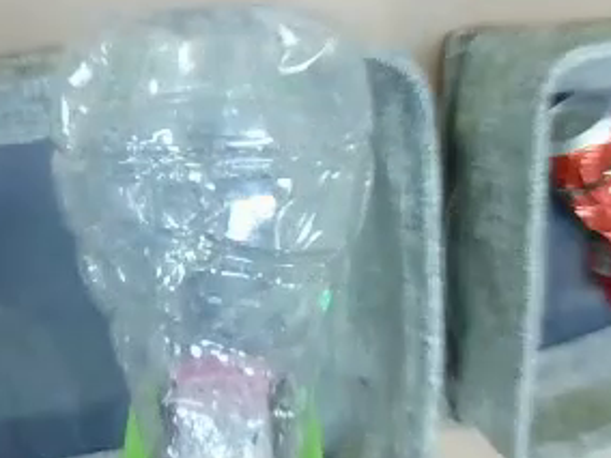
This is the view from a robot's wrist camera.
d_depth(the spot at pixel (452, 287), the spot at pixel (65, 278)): 0.07 meters
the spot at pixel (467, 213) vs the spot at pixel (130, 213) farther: the spot at pixel (467, 213)
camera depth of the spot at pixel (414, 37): 0.39 meters
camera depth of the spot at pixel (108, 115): 0.11 meters
